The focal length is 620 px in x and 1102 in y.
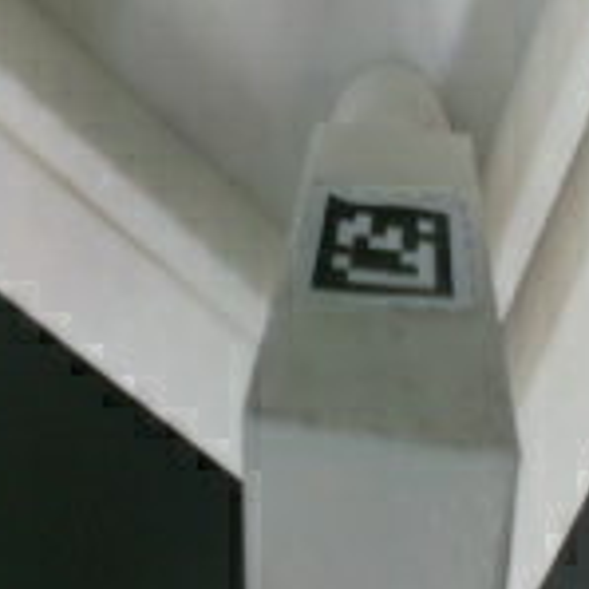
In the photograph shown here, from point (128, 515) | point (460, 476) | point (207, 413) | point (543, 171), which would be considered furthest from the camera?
point (128, 515)

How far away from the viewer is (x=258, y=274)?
0.463 ft

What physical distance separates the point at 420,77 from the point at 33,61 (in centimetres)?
8.6

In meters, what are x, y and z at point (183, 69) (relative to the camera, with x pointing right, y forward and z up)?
(-0.026, 0.153, 0.030)

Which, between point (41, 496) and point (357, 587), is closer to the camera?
point (357, 587)

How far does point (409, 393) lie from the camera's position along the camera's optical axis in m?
0.069

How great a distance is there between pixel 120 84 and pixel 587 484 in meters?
0.121

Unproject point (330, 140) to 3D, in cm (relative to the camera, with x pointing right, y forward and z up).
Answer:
(0.6, 10.6, 1.5)

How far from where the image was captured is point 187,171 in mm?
149

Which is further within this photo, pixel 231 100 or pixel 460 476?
pixel 231 100

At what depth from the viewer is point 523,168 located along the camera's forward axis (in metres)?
0.132

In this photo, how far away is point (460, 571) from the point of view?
0.218 feet

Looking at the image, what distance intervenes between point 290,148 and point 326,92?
0.012m

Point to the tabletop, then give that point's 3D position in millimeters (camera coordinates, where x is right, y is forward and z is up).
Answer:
(120,179), at (-36, 134, 13)

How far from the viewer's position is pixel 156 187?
0.452 feet

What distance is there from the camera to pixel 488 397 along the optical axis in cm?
6.8

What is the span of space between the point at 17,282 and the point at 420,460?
0.108 m

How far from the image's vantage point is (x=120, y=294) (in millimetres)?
140
